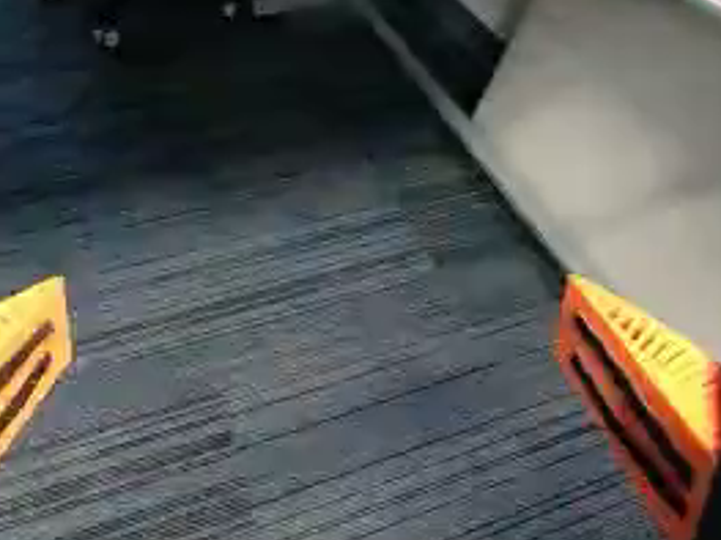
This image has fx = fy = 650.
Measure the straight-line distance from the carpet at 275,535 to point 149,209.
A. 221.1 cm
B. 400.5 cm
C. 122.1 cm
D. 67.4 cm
D
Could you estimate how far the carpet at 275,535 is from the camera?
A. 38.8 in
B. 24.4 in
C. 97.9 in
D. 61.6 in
A
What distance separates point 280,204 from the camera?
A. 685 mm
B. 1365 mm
B
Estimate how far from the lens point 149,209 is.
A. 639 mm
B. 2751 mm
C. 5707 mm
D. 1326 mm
D
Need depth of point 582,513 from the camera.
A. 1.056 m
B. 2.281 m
A
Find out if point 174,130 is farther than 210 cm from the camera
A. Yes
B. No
B
